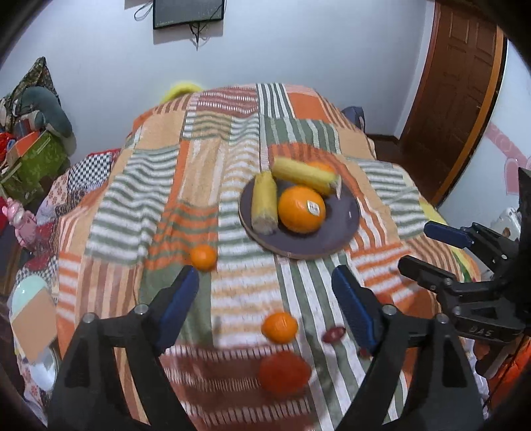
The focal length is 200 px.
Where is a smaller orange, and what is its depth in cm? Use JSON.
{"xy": [203, 256], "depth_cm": 24.3}
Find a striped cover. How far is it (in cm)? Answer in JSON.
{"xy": [168, 196], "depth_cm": 34.0}
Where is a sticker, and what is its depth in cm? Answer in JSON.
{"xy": [314, 210], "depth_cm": 26.2}
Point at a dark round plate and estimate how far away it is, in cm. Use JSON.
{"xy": [340, 225], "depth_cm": 30.2}
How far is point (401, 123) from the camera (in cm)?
173.5
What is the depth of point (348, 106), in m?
1.47
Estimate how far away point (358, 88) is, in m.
1.35
